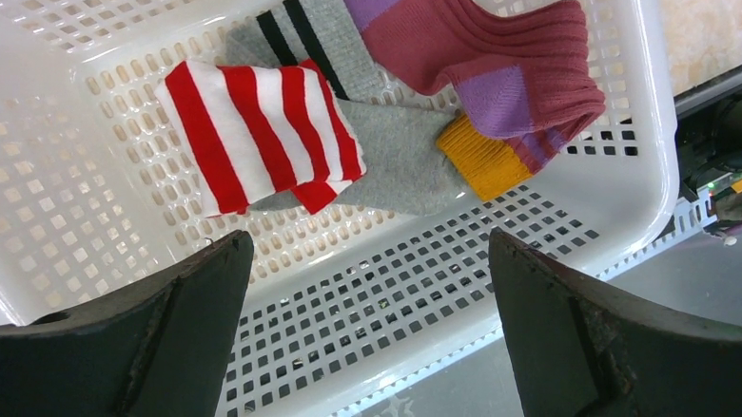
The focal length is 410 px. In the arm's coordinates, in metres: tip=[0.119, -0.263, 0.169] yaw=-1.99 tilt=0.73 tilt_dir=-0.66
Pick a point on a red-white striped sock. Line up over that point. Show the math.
Red-white striped sock: at (271, 141)
Where the gripper would land: (329, 190)
Gap right in the picture ≈ -0.034 m
Gap up in the picture ≈ 0.033 m
Picture right, in the arm's axes = (cos(yaw), sin(yaw)) = (cos(-1.99), sin(-1.99)) = (-0.407, -0.913)
Picture up, in the arm's axes = (-sin(yaw), cos(yaw)) = (0.913, -0.407)
Move = gap right × picture right + gap up × picture up = -0.034 × (-0.407, -0.913) + 0.033 × (0.913, -0.407) = (0.044, 0.018) m
New position = tip + move = (0.119, -0.263) + (0.044, 0.018) = (0.163, -0.245) m
Distance to move = √(0.044² + 0.018²) = 0.048 m
Lined up before moving (within 0.02 m)? 0.048 ≥ 0.02, so no
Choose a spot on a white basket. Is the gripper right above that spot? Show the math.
White basket: at (81, 208)
Where the gripper would land: (329, 190)
Gap right in the picture ≈ -0.140 m
Gap up in the picture ≈ -0.005 m
Picture right, in the arm's axes = (cos(yaw), sin(yaw)) = (cos(-1.99), sin(-1.99)) = (-0.407, -0.913)
Picture up, in the arm's axes = (-sin(yaw), cos(yaw)) = (0.913, -0.407)
Move = gap right × picture right + gap up × picture up = -0.140 × (-0.407, -0.913) + (-0.005) × (0.913, -0.407) = (0.052, 0.130) m
New position = tip + move = (0.119, -0.263) + (0.052, 0.130) = (0.171, -0.133) m
Distance to move = √(0.052² + 0.130²) = 0.140 m
Lined up (within 0.02 m)? 0.140 ≥ 0.02, so no
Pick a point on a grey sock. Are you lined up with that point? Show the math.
Grey sock: at (411, 184)
Where the gripper would land: (329, 190)
Gap right in the picture ≈ 0.063 m
Gap up in the picture ≈ -0.003 m
Picture right, in the arm's axes = (cos(yaw), sin(yaw)) = (cos(-1.99), sin(-1.99)) = (-0.407, -0.913)
Picture up, in the arm's axes = (-sin(yaw), cos(yaw)) = (0.913, -0.407)
Move = gap right × picture right + gap up × picture up = 0.063 × (-0.407, -0.913) + (-0.003) × (0.913, -0.407) = (-0.028, -0.056) m
New position = tip + move = (0.119, -0.263) + (-0.028, -0.056) = (0.091, -0.319) m
Distance to move = √((-0.028)² + (-0.056)²) = 0.063 m
Lined up (within 0.02 m)? 0.063 ≥ 0.02, so no
